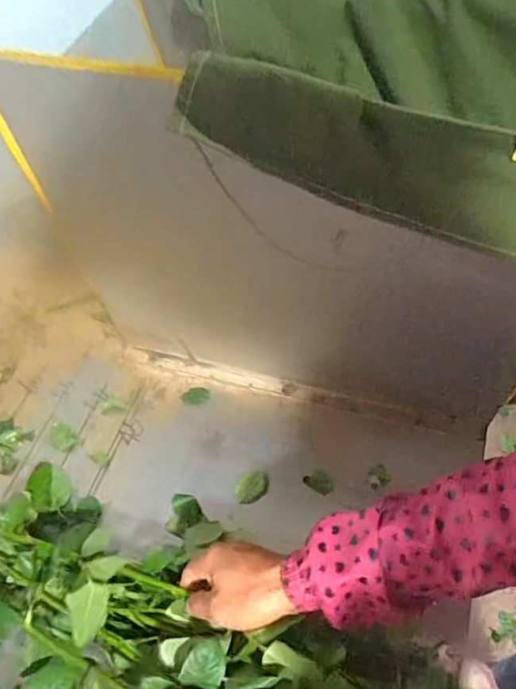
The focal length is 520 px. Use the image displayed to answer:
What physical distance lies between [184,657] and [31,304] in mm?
540

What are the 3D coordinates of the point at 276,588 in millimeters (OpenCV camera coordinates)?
(17, 206, 428)

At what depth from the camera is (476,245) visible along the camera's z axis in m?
0.37

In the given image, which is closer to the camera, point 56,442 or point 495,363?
point 495,363

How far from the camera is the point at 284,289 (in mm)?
603

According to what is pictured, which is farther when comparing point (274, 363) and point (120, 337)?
point (120, 337)

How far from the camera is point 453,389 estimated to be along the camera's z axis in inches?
24.47

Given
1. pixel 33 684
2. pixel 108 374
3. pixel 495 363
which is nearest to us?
pixel 33 684

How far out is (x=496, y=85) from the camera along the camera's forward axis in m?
0.54

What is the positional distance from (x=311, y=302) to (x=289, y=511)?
0.25m

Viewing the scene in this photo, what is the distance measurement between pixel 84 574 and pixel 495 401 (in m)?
0.48

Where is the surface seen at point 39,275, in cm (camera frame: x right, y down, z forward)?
(-31.5, -9.9, 81.1)

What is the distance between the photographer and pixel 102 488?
2.117 feet

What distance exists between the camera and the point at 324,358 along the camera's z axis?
65.3 centimetres

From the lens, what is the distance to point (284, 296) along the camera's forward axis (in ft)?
2.00

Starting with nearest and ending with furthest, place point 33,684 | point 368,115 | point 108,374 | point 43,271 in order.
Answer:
point 368,115, point 33,684, point 108,374, point 43,271

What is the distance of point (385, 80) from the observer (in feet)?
1.87

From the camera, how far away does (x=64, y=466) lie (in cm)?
66.4

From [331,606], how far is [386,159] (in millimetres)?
341

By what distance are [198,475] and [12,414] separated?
25.4 centimetres

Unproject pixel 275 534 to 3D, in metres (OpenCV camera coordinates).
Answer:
(0.021, 0.221, 0.591)

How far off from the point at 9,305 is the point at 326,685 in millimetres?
655
